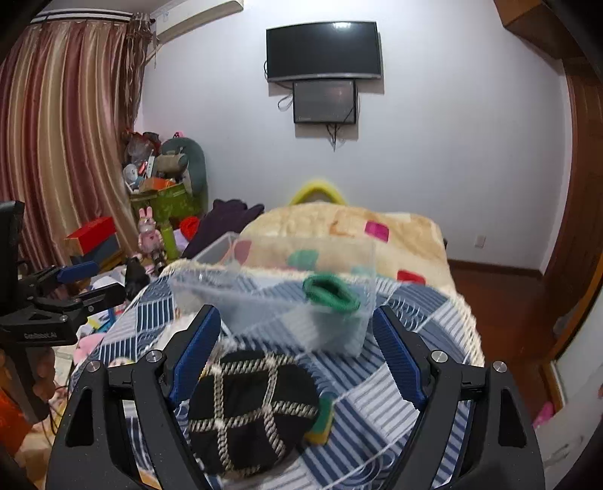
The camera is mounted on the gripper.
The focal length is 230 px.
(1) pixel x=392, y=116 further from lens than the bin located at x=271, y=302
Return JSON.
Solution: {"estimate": true}
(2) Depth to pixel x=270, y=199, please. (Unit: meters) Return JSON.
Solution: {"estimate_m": 1.69}
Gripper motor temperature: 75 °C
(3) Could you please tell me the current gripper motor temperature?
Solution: 75 °C
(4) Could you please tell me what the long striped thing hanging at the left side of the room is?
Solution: A curtain
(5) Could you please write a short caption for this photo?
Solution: A robotic gripper faces a cluttered bedroom with various items laid out in front of it.
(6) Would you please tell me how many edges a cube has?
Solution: 12 edges
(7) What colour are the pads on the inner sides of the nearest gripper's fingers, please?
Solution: The pads are blue.
